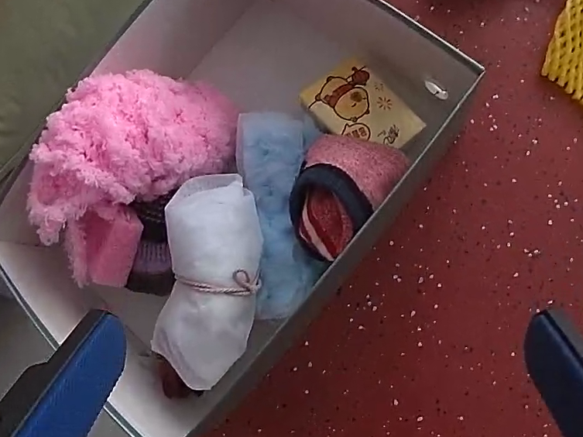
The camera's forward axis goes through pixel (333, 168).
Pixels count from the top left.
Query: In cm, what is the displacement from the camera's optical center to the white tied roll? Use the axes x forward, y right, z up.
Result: (25.5, -6.7, -8.4)
